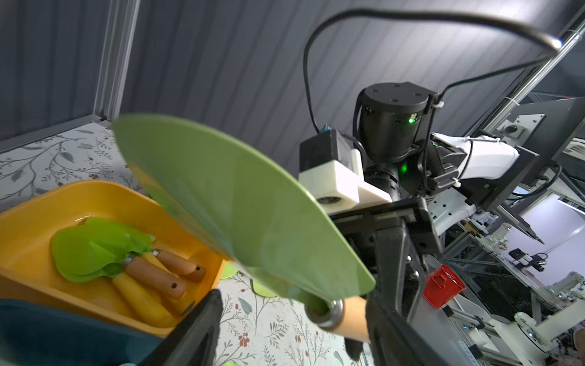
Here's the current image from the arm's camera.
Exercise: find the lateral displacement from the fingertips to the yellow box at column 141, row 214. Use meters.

left by 0.259

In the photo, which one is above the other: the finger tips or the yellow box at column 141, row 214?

the yellow box at column 141, row 214

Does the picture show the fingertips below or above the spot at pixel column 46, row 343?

above

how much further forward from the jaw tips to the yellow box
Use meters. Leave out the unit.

0.229

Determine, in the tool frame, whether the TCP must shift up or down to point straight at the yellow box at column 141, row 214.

down

